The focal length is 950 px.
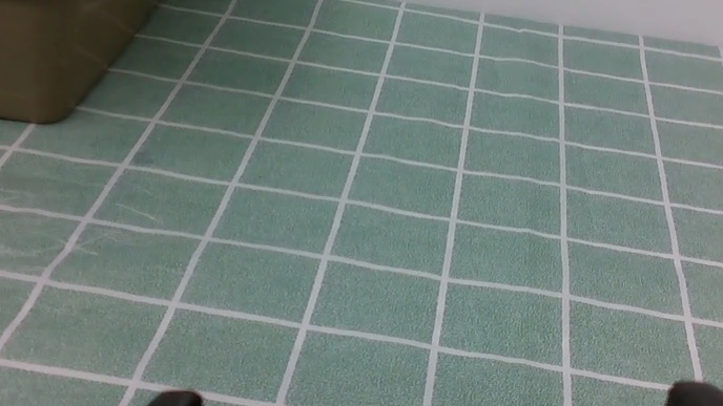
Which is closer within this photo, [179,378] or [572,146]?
[179,378]

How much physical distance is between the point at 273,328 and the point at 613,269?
0.142 meters

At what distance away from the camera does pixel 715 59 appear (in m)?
0.553

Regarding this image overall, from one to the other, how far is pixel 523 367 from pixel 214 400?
0.350ft

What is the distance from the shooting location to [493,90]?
49.7 cm

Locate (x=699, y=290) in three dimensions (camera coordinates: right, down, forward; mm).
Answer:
(135, 35, 377)

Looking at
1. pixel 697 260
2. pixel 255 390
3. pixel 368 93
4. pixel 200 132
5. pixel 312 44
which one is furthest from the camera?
pixel 312 44

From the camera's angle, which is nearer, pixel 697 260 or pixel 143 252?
pixel 143 252

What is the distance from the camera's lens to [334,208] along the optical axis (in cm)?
40.0

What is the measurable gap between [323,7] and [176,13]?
0.085 metres

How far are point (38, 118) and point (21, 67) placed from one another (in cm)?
2.8

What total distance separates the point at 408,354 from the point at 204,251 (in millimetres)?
92

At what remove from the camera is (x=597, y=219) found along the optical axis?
0.411 meters

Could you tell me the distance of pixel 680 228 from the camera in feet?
1.347

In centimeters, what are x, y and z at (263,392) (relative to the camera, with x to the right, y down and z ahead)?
(-3.2, 6.2, 31.3)

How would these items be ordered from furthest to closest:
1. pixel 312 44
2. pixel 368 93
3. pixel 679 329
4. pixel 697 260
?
pixel 312 44
pixel 368 93
pixel 697 260
pixel 679 329

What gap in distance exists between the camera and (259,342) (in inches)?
13.10

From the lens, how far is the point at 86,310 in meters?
0.339

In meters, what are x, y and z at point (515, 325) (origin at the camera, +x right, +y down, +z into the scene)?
(0.057, 0.046, 0.351)

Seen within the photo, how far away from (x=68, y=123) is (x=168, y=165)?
0.055 m

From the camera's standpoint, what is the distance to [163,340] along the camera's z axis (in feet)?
1.083

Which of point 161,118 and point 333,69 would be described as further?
point 333,69

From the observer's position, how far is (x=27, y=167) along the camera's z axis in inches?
15.95
